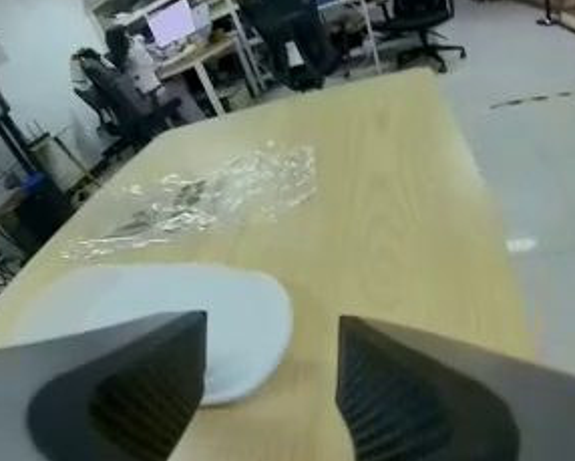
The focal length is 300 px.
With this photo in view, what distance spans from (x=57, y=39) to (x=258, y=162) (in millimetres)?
3826

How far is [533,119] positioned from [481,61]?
1.05m

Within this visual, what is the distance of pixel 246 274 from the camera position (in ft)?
0.78

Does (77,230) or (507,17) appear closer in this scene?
(77,230)

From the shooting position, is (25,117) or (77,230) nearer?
(77,230)

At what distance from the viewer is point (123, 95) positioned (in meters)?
2.02

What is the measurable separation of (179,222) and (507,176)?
137.1 centimetres

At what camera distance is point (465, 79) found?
1.88 m

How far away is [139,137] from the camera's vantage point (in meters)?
2.32

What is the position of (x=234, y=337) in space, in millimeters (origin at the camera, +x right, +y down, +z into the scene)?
(-35, 72, 204)

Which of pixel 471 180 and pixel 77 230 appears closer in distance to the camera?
pixel 471 180

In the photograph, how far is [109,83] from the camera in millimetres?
1919

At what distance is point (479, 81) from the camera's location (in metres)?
1.79

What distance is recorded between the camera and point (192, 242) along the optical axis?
1.061 ft

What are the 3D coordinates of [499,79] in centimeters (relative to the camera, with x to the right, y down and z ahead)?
(151.6, -98.5, 172.6)

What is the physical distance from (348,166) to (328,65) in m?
1.72

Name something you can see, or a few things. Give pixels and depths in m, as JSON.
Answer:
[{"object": "slipper", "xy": [248, 323], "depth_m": 0.209}]

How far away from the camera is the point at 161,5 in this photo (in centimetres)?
266.3
